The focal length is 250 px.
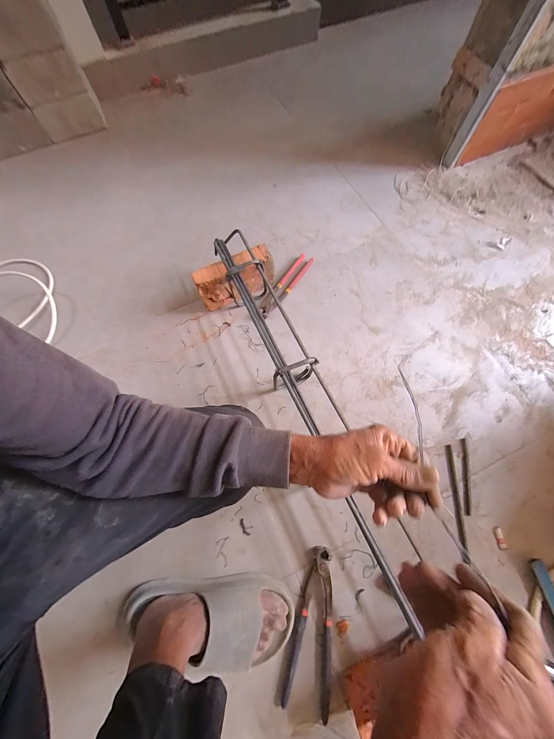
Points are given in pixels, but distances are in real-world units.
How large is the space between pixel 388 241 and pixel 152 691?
940 millimetres

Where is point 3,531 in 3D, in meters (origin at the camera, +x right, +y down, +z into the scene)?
(-0.277, 0.163, 0.254)

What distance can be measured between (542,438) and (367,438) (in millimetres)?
528

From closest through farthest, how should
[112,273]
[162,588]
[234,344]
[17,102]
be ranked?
1. [162,588]
2. [234,344]
3. [112,273]
4. [17,102]

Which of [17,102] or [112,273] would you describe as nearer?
[112,273]

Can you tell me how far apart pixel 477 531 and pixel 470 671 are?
0.406m

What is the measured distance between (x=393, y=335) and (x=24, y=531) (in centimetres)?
69.3

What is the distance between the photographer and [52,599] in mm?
245

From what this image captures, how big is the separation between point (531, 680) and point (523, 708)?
1.6 centimetres

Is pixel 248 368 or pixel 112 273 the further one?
pixel 112 273

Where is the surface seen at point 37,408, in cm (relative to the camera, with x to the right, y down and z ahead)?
(-18.4, 2.9, 19.3)

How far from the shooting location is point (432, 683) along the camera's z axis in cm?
16.4

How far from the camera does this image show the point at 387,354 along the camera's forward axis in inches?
23.61

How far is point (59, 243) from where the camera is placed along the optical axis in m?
0.733

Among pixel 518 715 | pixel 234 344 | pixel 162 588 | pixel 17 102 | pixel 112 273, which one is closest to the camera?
pixel 518 715

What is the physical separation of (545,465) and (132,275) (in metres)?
1.029

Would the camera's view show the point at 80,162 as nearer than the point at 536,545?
No

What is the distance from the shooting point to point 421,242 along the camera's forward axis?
696 millimetres

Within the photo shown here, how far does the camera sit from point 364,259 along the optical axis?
2.251ft

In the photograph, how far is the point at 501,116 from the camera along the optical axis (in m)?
0.674

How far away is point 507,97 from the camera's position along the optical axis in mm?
631

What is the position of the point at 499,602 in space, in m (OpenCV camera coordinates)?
(0.173, 0.181, 0.200)

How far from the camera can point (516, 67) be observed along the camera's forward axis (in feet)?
1.910
